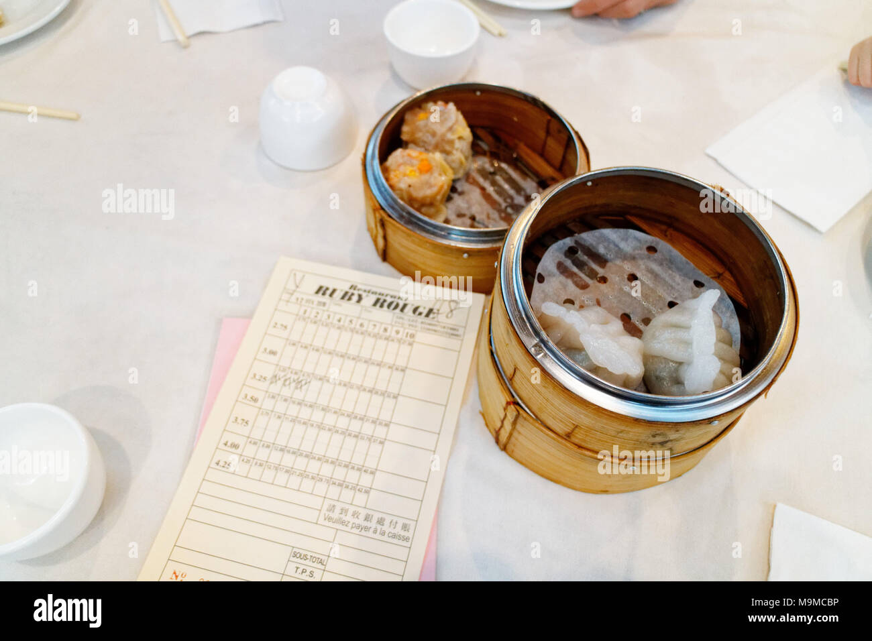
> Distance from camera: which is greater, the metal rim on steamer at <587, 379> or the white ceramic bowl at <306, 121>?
the white ceramic bowl
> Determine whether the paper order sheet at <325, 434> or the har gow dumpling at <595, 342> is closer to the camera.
the har gow dumpling
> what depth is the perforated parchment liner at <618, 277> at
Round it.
46 cm
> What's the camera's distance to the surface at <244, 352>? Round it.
51 cm
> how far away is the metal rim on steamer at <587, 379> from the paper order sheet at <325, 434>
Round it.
19 cm
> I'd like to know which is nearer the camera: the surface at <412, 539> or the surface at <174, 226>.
the surface at <412, 539>
